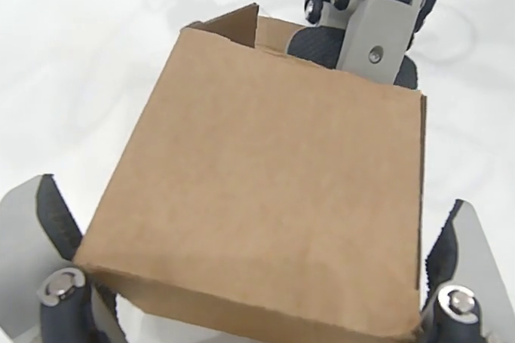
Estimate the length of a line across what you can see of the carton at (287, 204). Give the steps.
Real size ≈ 8.2 cm
Opposite edges: (133, 131), (419, 268)
Size in the image = √((419 − 133)² + (268 − 131)²) = 317 px
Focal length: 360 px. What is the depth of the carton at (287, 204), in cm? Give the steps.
Distance from the camera = focal length × real size ÷ size in the image = 360 × 8.2 ÷ 317 = 9.3 cm
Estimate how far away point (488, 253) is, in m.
0.098
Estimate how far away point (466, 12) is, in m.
0.269
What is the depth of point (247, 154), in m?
0.096
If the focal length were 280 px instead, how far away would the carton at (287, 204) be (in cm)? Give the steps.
Distance from the camera = focal length × real size ÷ size in the image = 280 × 8.2 ÷ 317 = 7.2 cm
